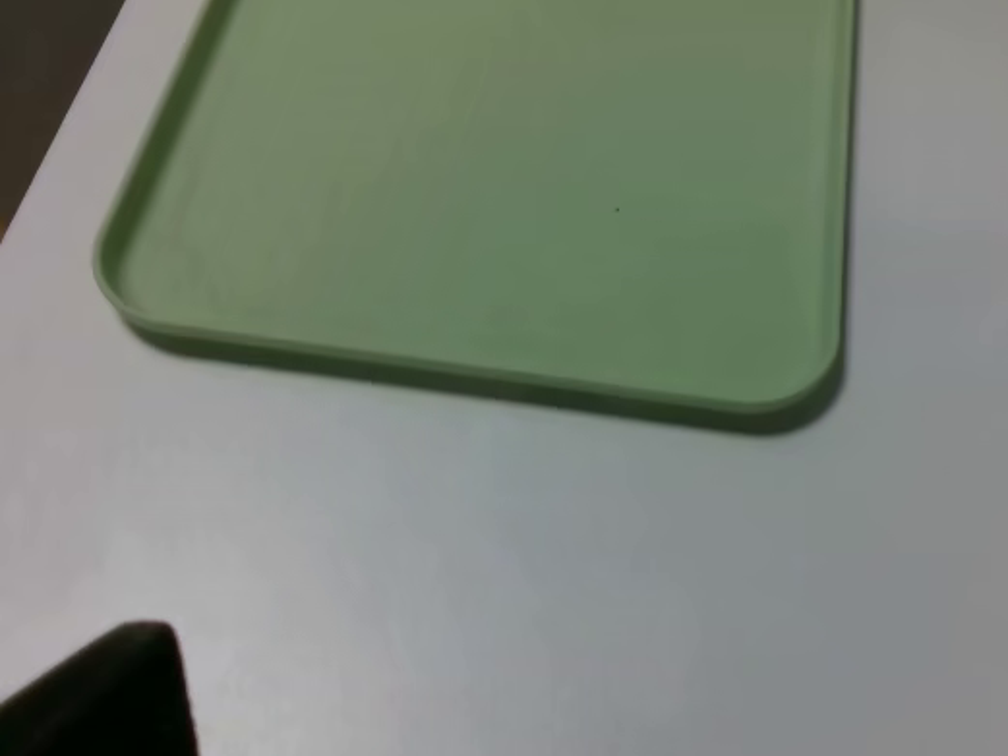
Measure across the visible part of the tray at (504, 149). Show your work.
Actual size ≈ 27.0 cm
Edges: (141, 151), (848, 185)
Size in pixels = √((848 − 141)² + (185 − 151)²) = 708 px
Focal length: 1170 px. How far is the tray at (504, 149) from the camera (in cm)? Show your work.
Distance = focal length × actual size ÷ size in pixels = 1170 × 27.0 ÷ 708 = 44.6 cm
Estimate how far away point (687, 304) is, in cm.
42.9
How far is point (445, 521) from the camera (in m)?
0.380
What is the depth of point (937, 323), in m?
0.434
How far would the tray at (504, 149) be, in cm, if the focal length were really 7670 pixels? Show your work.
Distance = focal length × actual size ÷ size in pixels = 7670 × 27.0 ÷ 708 = 292.5 cm
